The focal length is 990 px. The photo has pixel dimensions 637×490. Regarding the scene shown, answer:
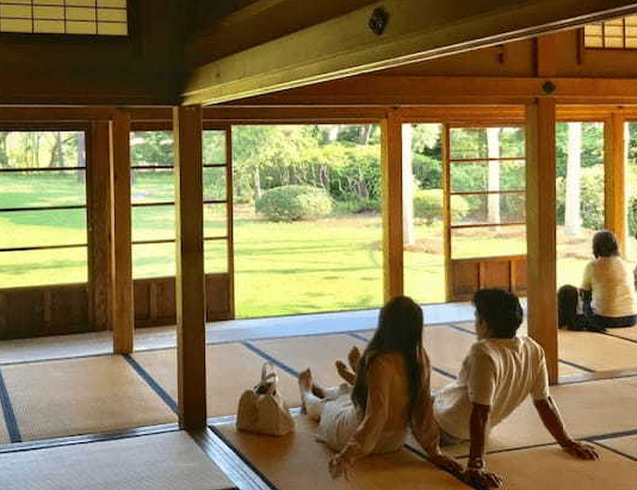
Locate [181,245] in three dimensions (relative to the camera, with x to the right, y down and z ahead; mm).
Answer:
(-757, 0, 5476)

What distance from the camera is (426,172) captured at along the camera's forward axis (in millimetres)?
17766

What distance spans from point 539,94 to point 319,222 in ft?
36.9

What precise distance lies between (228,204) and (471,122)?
2642mm

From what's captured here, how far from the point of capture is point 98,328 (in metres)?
8.73

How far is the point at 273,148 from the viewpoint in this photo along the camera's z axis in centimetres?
1751

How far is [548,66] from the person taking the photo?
6.69 metres

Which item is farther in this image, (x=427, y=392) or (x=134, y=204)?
(x=134, y=204)

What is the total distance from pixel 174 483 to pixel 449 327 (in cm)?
439

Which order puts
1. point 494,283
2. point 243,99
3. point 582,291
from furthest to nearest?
point 494,283 > point 582,291 > point 243,99

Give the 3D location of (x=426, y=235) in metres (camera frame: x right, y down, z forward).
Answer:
(1.85, -0.16, 16.85)

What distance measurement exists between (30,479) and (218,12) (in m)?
2.41

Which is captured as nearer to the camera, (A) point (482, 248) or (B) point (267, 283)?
(A) point (482, 248)

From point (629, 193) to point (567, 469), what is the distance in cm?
948

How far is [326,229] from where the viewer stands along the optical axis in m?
17.6

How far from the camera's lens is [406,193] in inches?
614

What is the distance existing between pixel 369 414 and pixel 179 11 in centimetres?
253

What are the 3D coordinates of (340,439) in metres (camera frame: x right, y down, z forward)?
(0.11, 0.94, 4.78)

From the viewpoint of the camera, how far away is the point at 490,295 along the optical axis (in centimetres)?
443

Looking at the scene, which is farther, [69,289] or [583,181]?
[583,181]

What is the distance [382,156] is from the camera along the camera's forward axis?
8.83 metres

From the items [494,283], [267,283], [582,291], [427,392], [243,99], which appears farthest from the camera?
[267,283]

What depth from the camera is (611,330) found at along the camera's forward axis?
26.4ft
